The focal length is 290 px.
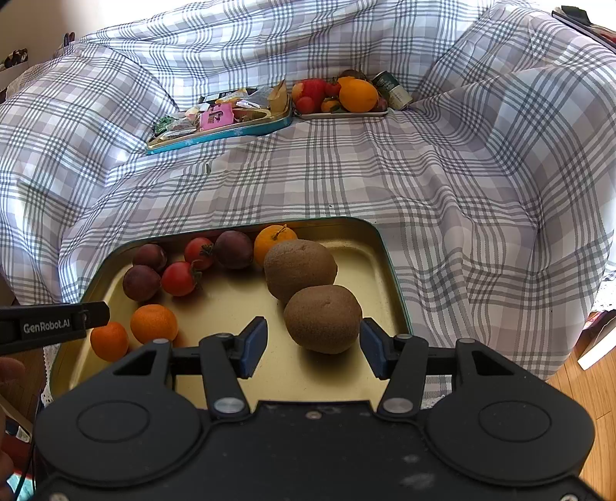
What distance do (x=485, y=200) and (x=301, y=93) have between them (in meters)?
0.392

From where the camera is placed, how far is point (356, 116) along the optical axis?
1.651 ft

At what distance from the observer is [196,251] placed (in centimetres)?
27.5

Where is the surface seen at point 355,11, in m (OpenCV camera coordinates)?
(0.081, -0.487, 0.421)

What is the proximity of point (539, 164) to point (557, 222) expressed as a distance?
79 millimetres

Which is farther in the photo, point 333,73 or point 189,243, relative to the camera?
point 333,73

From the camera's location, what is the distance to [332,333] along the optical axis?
0.600 ft

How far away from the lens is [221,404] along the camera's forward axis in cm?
5.4

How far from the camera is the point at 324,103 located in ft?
1.665

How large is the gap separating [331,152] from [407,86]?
328 mm

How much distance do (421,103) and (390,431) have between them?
58.7cm

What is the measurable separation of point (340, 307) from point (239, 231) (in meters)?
0.146

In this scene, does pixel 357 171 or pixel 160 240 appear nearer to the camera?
pixel 160 240

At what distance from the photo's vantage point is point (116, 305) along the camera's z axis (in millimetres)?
261

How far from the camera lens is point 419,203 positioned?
0.307 meters

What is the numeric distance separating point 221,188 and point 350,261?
21.0cm

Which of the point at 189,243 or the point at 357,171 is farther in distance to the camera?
the point at 357,171

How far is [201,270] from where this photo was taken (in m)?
0.284

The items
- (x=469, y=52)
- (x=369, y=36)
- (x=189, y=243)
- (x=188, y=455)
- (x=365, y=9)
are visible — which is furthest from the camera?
(x=369, y=36)

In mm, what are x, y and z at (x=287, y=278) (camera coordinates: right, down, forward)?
(-22, 18, 221)

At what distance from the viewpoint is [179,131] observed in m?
0.455

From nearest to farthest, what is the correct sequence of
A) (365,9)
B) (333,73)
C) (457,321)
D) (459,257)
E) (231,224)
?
1. (457,321)
2. (459,257)
3. (231,224)
4. (365,9)
5. (333,73)

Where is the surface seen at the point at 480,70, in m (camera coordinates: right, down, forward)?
(0.273, -0.304, 0.345)
